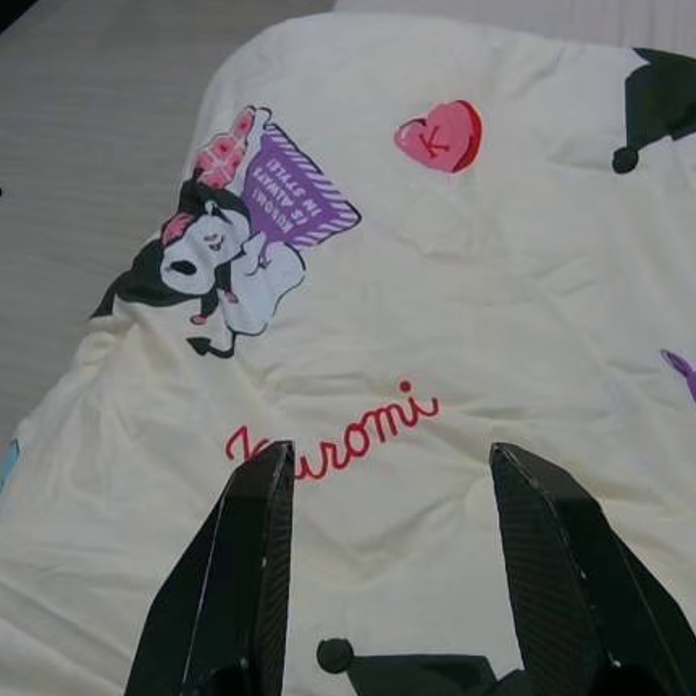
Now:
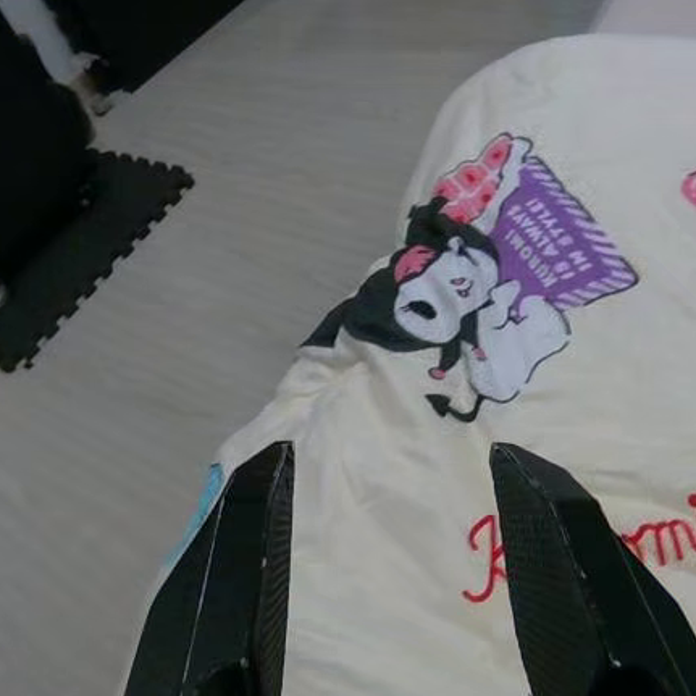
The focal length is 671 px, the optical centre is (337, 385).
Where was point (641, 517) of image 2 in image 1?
[365, 407]
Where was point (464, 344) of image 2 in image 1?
[219, 292]
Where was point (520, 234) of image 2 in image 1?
[263, 192]
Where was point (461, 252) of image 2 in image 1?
[214, 213]
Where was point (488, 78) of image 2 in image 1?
[237, 59]
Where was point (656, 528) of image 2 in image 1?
[376, 414]
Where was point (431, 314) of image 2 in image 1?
[192, 270]
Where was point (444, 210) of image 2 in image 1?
[201, 179]
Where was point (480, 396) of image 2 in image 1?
[234, 332]
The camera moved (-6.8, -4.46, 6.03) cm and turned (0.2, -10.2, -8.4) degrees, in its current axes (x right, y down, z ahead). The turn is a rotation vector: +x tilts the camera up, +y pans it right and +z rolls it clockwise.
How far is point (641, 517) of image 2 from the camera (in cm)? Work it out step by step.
In image 1: (365, 407)
Lens distortion: small
With the camera's turn undone = (365, 407) rotated by (-0.2, 10.2, 8.4) degrees = (483, 423)
Disparity in x = 483 - 641 = -158 px
Pixels from centre = 483 - 337 = 146 px
Depth = (focal length * move right - pixels from centre * move ahead) / disparity = (671 * (-6.8) - 146 * 6.03) / (-158) = (-4562.8 - 880.38) / (-158) = -5443.18 / (-158) = 34.5 cm
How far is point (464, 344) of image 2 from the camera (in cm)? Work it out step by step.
In image 1: (219, 292)
Lens distortion: small
With the camera's turn undone = (219, 292) rotated by (-0.2, 10.2, 8.4) degrees = (354, 288)
Disparity in x = 354 - 464 = -110 px
Pixels from centre = 354 - 337 = 17 px
Depth = (focal length * move right - pixels from centre * move ahead) / disparity = (671 * (-6.8) - 17 * 6.03) / (-110) = (-4562.8 - 102.51) / (-110) = -4665.31 / (-110) = 42.4 cm
